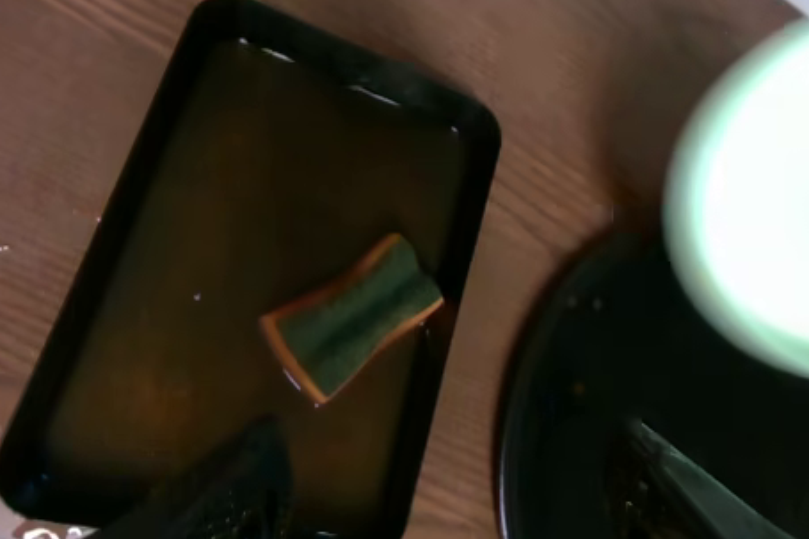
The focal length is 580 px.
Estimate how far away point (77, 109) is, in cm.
31.0
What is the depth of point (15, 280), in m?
0.286
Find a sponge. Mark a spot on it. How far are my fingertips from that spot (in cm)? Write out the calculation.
Where the fingertips would meet: at (441, 445), depth ≈ 9.5 cm
Sponge: at (329, 329), depth ≈ 31.9 cm
Ahead = object depth - fingertip depth = 31.9 - 9.5 = 22.4 cm
Right of the fingertips ≈ -6.4 cm
Down from the fingertips ≈ 1.5 cm
Total distance = √(ahead² + right² + down²) = √(22.4² + (-6.4)² + 1.5²) = 23.3 cm
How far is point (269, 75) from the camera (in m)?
0.348
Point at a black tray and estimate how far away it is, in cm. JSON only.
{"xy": [623, 356], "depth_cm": 40.8}
